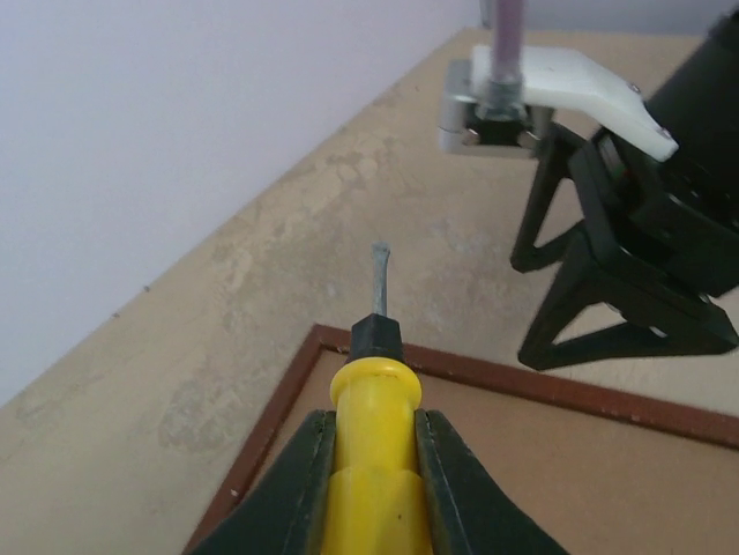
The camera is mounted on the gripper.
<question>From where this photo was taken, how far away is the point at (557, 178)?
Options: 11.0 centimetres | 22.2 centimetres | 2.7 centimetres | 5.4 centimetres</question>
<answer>22.2 centimetres</answer>
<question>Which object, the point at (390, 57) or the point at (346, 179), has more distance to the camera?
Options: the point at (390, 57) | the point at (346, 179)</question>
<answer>the point at (390, 57)</answer>
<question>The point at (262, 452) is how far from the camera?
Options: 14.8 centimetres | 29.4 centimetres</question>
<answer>29.4 centimetres</answer>
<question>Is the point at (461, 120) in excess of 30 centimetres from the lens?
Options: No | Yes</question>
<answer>No</answer>
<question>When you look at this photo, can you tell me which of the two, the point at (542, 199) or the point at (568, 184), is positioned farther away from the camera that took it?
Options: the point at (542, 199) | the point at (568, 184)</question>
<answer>the point at (568, 184)</answer>
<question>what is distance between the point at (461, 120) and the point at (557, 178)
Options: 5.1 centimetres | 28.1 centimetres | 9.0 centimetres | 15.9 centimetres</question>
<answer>9.0 centimetres</answer>
